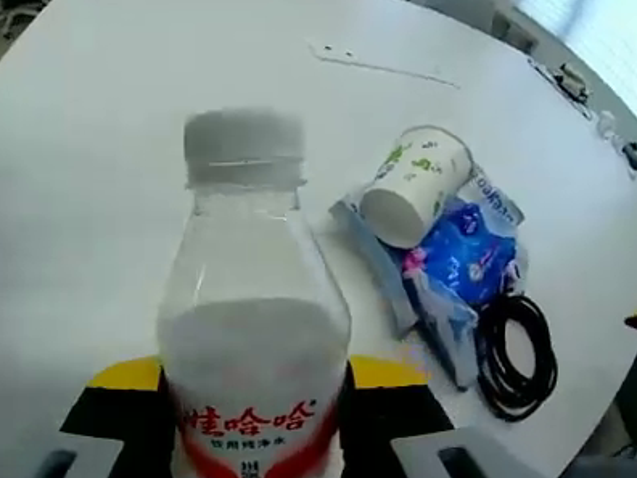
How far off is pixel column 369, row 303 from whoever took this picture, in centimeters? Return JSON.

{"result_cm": 23.0}

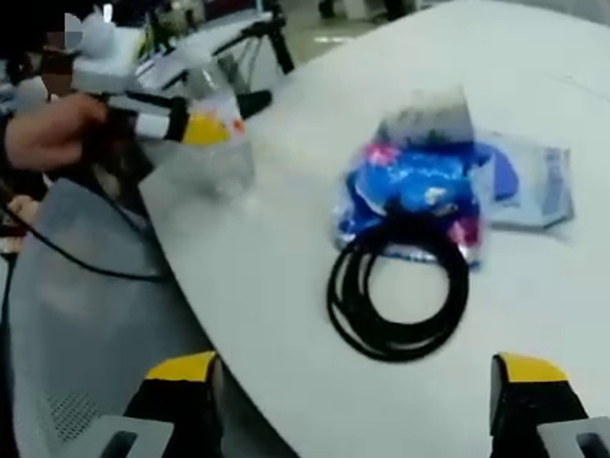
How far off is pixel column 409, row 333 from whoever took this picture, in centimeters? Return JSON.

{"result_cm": 18.4}

